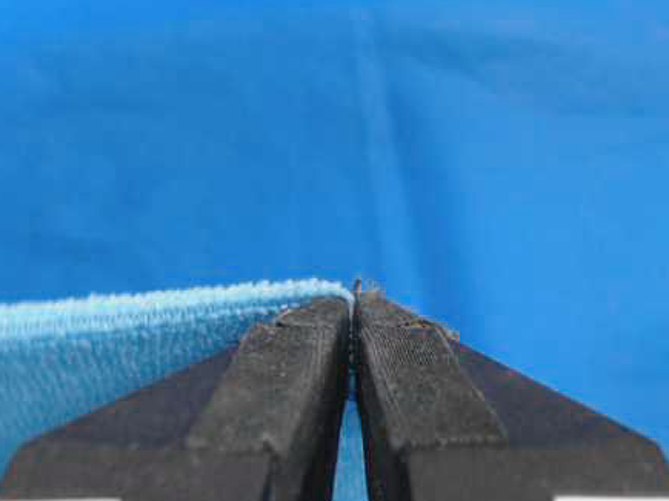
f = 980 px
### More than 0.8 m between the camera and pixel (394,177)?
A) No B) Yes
A

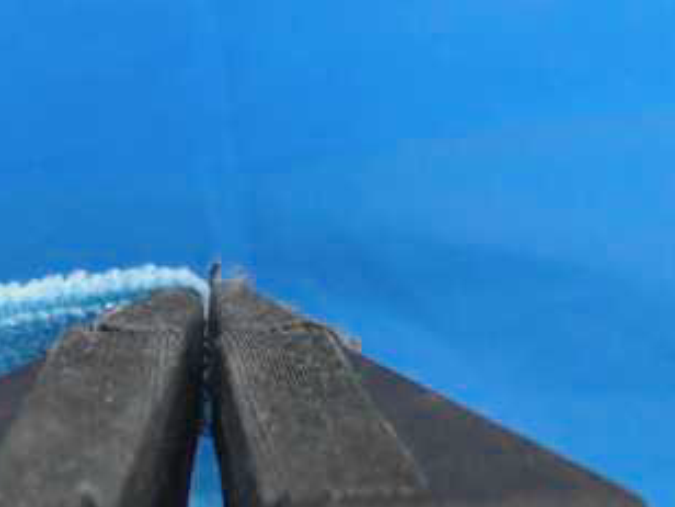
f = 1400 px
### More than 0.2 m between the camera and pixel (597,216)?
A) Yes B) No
A

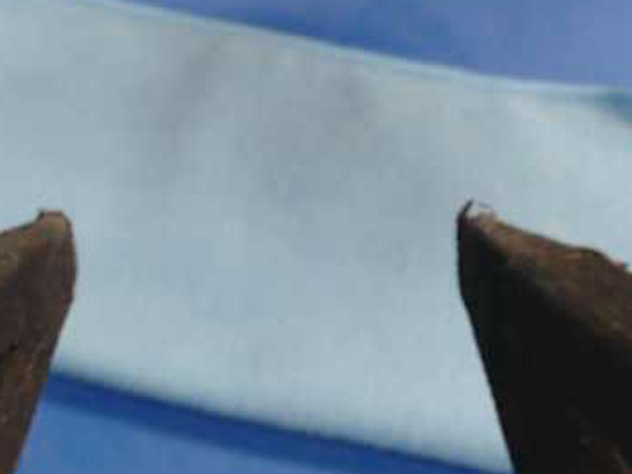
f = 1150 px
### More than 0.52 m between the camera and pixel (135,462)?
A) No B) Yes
A

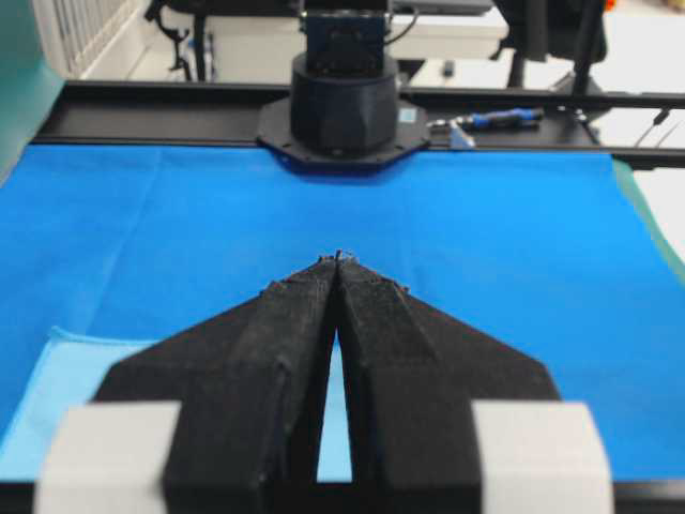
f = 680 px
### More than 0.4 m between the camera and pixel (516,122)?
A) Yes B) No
A

